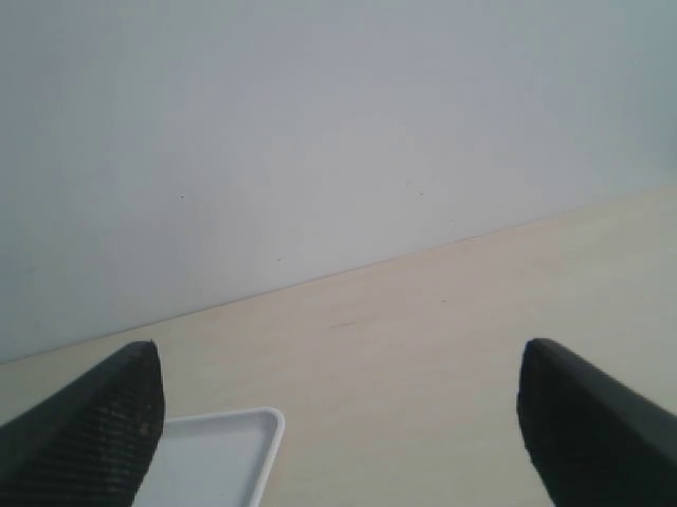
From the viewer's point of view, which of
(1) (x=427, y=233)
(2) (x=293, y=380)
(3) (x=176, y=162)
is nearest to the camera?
(2) (x=293, y=380)

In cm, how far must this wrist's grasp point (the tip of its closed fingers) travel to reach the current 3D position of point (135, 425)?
4.5

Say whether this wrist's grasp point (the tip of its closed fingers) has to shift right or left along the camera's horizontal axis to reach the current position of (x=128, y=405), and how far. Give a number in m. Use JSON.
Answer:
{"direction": "left", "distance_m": 0.042}

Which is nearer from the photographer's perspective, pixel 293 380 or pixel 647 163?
pixel 293 380

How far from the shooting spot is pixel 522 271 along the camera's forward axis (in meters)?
0.597

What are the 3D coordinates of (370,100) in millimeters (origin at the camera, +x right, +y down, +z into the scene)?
(42, -162, 639)

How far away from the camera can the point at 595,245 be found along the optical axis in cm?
60.6

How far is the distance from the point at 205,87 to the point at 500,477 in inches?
20.16

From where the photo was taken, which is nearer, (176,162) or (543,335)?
(543,335)

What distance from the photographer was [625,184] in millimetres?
690

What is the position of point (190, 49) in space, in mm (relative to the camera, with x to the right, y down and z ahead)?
(-170, -215, 611)

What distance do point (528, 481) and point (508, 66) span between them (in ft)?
1.528

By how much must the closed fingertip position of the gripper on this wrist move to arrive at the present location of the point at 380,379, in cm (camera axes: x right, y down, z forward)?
(3.9, 10.3, 36.8)

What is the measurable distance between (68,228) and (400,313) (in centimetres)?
45.0

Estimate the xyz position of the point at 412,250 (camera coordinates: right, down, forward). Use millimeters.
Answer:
(104, 25, 719)

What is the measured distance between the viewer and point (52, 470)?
0.077 metres

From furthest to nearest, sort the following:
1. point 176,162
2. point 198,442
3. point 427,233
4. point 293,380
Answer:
point 427,233 > point 176,162 > point 293,380 > point 198,442

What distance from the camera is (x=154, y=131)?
0.647 meters

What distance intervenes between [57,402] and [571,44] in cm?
67.1

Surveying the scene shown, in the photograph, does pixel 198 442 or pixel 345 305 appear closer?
pixel 198 442

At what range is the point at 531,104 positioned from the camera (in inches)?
25.42

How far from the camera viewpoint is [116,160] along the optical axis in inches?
26.00

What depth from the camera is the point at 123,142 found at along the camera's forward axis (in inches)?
25.65

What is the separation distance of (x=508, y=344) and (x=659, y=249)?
21.8 cm

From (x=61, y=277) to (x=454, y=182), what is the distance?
1.794 ft

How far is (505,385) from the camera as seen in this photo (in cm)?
43.6

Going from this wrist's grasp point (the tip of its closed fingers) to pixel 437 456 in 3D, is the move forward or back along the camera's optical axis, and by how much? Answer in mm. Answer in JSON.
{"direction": "forward", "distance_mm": 268}
